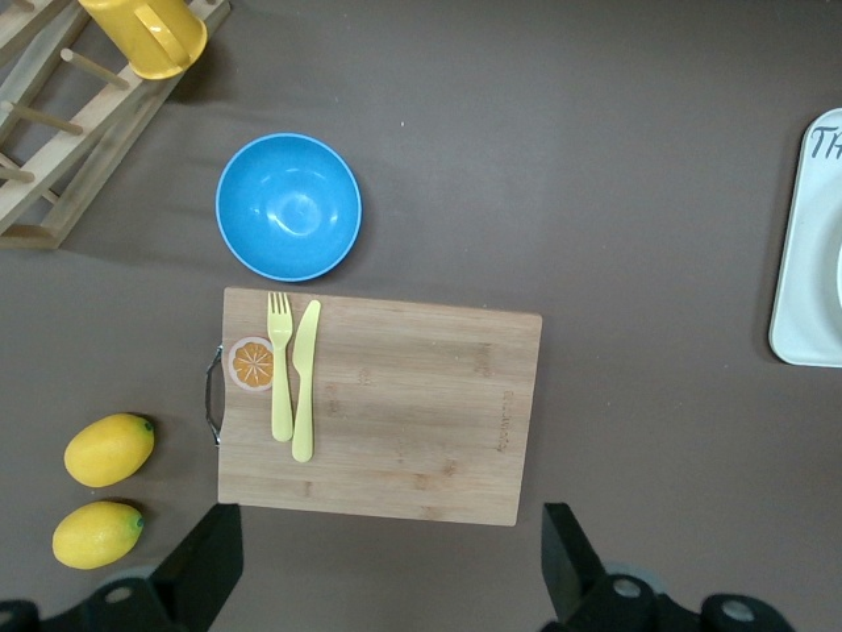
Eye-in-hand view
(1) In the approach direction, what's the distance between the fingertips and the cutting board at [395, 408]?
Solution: 37.3 cm
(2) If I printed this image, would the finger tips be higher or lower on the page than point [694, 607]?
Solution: higher
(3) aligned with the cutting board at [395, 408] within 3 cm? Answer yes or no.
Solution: no
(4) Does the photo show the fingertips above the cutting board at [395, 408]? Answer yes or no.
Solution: no
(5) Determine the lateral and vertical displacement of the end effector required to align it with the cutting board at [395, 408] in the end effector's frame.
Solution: left by 2.2 cm; down by 6.3 cm
